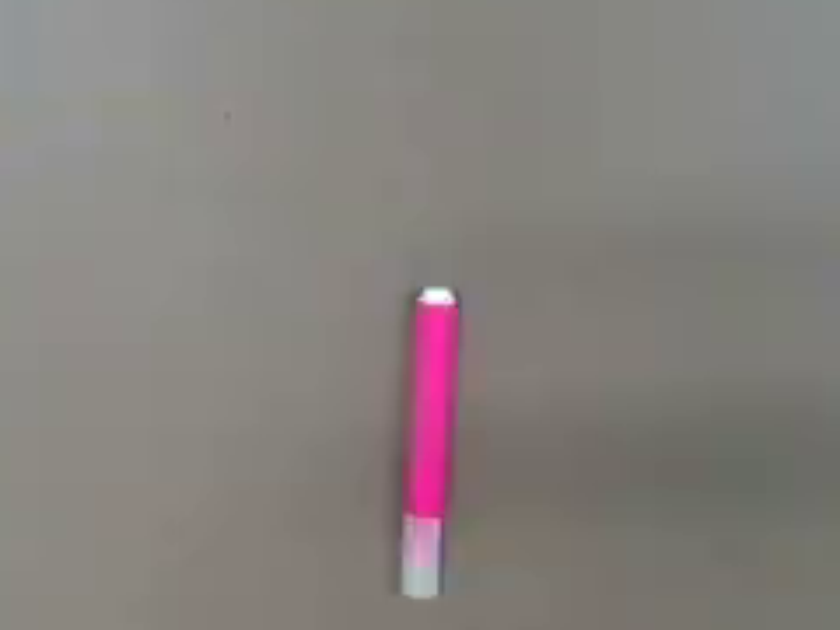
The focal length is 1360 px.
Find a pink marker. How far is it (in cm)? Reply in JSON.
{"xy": [439, 306], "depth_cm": 56.5}
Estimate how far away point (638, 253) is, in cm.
56.6
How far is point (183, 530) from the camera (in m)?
0.587
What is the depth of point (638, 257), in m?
0.566
